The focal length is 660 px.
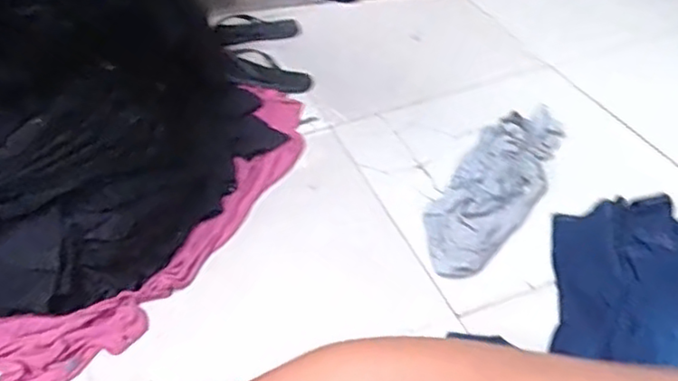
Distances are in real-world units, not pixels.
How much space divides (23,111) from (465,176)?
0.869 m

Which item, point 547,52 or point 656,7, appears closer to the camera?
point 547,52

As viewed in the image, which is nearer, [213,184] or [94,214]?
[94,214]

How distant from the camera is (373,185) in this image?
1.428m

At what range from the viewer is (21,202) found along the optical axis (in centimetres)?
107.6

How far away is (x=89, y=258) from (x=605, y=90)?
129.8 cm

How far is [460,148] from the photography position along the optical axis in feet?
5.014

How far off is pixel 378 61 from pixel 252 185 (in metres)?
0.642

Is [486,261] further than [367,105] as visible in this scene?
No

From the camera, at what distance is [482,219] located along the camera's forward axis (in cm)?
132.0

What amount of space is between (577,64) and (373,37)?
586 millimetres

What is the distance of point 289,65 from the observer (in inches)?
72.45

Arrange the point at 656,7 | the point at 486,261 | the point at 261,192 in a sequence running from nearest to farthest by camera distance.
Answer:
1. the point at 486,261
2. the point at 261,192
3. the point at 656,7

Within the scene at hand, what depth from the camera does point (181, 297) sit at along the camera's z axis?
121.7 centimetres

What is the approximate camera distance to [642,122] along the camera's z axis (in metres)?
1.584

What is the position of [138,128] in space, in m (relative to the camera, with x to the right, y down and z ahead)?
(-0.344, -0.107, 1.126)

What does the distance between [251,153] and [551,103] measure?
760 mm

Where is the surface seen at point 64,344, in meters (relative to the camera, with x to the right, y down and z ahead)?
(-0.470, 0.264, 1.124)

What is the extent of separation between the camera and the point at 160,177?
1.191 meters

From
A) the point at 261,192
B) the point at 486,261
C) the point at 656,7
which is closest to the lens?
the point at 486,261

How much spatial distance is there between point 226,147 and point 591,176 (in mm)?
799

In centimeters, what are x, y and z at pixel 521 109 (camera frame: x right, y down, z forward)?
(45.9, -20.2, 165.5)

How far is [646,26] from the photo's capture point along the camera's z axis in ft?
6.266
